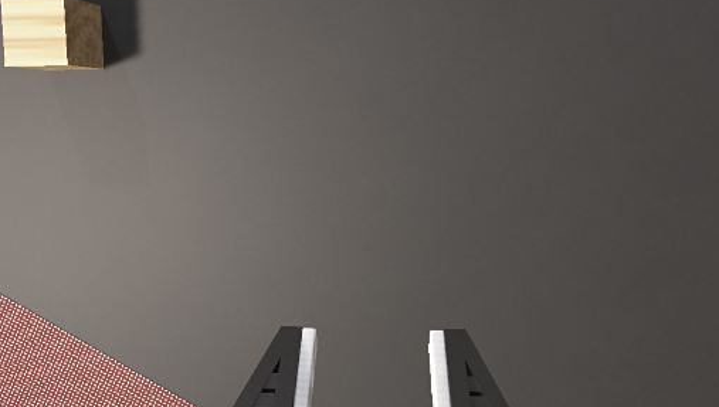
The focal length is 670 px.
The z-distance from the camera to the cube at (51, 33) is 36 centimetres.
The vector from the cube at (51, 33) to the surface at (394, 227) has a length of 22 centimetres.
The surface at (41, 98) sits 41 centimetres from the camera.
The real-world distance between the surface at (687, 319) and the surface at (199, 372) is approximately 29 centimetres.
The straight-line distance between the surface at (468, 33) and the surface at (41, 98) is 26 centimetres.
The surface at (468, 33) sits 37 centimetres from the camera.
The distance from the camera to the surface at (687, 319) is 37 centimetres.
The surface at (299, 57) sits 38 centimetres from the camera.
